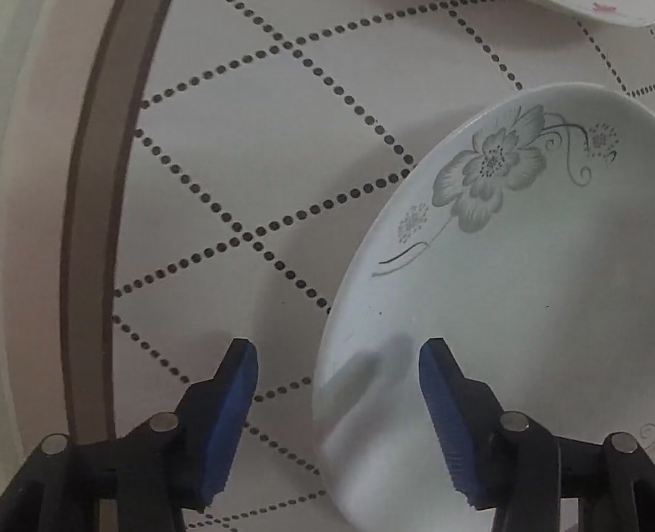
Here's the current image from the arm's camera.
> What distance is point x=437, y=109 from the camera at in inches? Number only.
5.0
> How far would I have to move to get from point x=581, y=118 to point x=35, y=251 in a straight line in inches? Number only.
8.0
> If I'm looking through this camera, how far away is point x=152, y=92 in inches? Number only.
4.5
